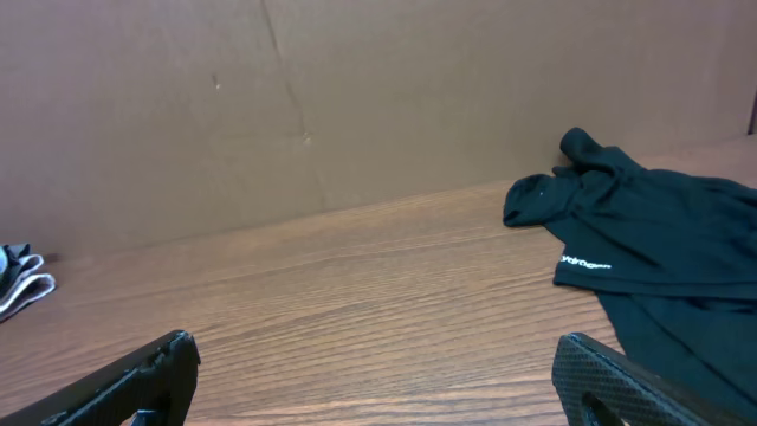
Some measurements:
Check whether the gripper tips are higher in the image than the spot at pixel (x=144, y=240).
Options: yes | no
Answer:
no
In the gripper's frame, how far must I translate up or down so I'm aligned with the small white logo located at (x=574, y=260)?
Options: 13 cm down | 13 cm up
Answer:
13 cm down
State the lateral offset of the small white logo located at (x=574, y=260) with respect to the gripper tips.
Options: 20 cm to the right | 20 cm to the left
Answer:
20 cm to the right
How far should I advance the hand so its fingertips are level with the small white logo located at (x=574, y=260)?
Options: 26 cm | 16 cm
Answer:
26 cm
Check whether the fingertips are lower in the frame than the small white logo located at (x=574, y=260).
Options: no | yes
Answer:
yes
